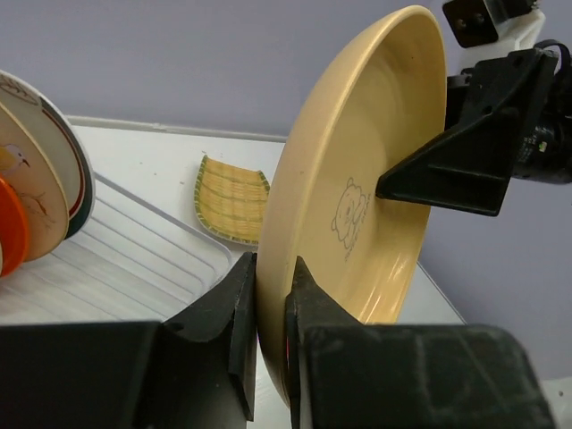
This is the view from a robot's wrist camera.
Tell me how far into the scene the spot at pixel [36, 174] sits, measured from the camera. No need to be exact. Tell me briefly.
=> The camera sees the spot at pixel [36, 174] at a depth of 14 in.
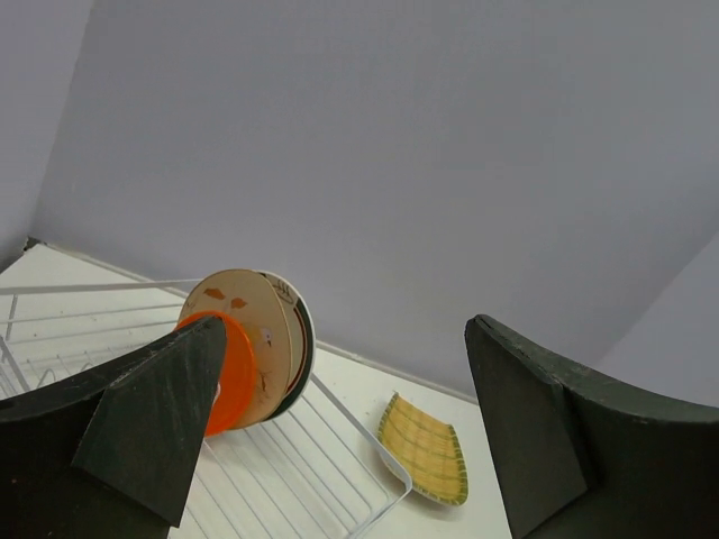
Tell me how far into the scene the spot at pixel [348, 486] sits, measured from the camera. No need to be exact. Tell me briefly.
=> The camera sees the spot at pixel [348, 486] at a depth of 24 in.
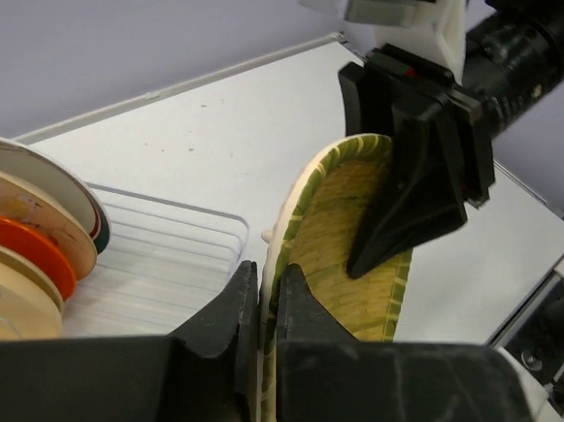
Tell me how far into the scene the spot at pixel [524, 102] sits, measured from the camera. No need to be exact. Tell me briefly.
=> The camera sees the spot at pixel [524, 102] at a depth of 8 in.
